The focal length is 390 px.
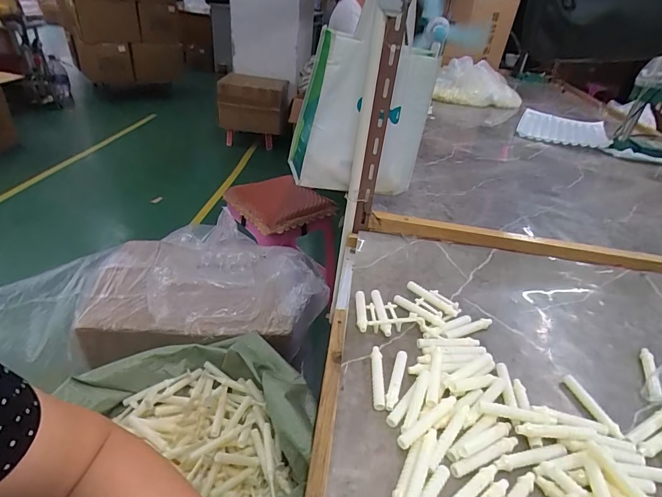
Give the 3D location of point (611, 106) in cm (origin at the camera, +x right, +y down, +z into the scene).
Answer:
(134.7, -68.0, 188.2)

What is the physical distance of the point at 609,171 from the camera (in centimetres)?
125.4

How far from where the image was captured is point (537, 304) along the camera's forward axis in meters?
0.70

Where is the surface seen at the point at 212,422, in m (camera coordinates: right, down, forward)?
(-0.221, 0.325, 0.734)

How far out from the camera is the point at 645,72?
117.6cm

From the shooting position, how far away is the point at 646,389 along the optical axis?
551 mm

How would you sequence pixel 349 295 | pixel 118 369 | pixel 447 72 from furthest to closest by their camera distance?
pixel 447 72
pixel 118 369
pixel 349 295

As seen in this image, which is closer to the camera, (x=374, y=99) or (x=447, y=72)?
(x=374, y=99)

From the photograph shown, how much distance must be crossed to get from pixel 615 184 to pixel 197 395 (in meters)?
1.28

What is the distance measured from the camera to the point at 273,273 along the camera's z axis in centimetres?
94.1

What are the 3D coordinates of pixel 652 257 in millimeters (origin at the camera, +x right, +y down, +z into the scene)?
(623, 18, 760)

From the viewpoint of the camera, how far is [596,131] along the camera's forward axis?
1561mm

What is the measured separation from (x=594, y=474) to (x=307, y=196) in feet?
3.90

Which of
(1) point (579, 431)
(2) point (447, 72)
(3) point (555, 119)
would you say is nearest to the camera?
(1) point (579, 431)

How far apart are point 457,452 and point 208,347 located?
553mm

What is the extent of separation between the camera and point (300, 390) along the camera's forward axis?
73.7 cm

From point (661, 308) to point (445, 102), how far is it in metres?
1.32

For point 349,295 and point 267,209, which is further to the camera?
point 267,209

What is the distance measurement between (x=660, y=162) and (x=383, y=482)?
1.44m

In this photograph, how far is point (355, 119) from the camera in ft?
2.34

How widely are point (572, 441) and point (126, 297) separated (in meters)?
0.87

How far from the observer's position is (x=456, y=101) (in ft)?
5.75

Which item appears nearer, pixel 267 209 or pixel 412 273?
pixel 412 273
